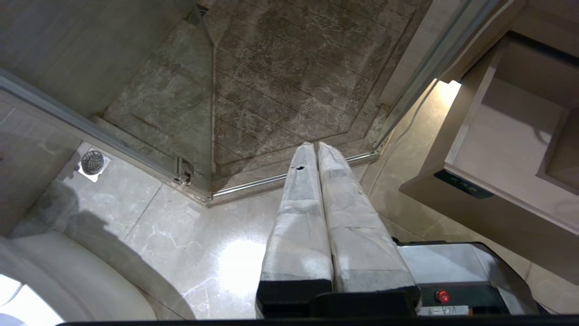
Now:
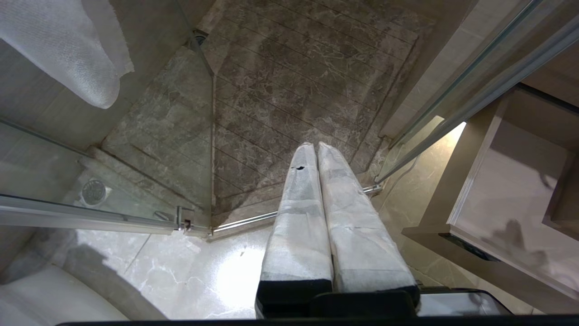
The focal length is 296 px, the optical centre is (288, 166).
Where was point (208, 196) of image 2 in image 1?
[208, 163]
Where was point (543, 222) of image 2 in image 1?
[536, 175]
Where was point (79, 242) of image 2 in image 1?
[81, 208]
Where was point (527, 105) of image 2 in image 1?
[522, 58]
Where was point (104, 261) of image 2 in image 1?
[105, 227]
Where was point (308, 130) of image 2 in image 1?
[307, 99]
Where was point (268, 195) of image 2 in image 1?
[268, 162]
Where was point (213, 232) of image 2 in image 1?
[213, 196]
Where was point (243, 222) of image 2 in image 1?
[242, 187]
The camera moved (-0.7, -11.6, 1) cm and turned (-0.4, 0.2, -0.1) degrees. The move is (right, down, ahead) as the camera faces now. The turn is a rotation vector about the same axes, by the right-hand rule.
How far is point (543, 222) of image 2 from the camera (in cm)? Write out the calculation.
In image 1: (536, 175)
Lens distortion: small
With the camera's turn undone = (536, 175) rotated by (0.4, -0.2, 0.1) degrees = (534, 173)
Disparity in y = 173 - 222 = -49 px
Pixels from centre = 173 - 166 = 7 px
Depth = (focal length * move down - pixels from centre * move ahead) / disparity = (296 * (-11.6) - 7 * 1) / (-49) = (-3433.6 - 7) / (-49) = -3440.6 / (-49) = 70.2 cm
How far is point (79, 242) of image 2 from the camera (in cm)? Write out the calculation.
In image 1: (81, 208)
Lens distortion: small
With the camera's turn undone = (81, 208) rotated by (0.4, -0.2, 0.1) degrees = (80, 206)
Disparity in y = 206 - 242 = -36 px
Pixels from centre = 206 - 166 = 40 px
Depth = (focal length * move down - pixels from centre * move ahead) / disparity = (296 * (-11.6) - 40 * 1) / (-36) = (-3433.6 - 40) / (-36) = -3473.6 / (-36) = 96.5 cm
